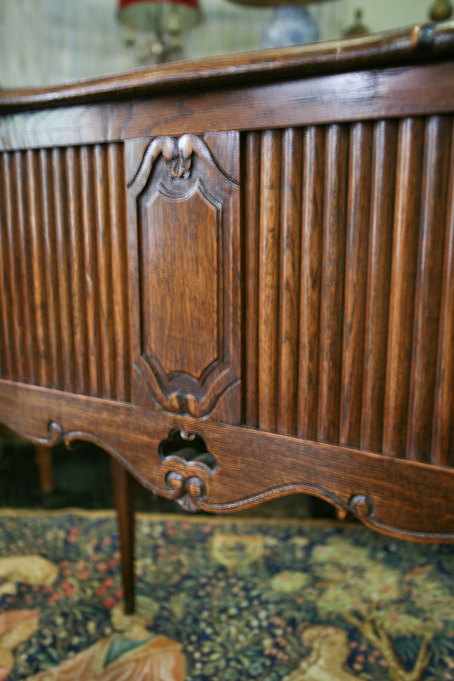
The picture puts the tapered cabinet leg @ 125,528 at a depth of 5 ft.
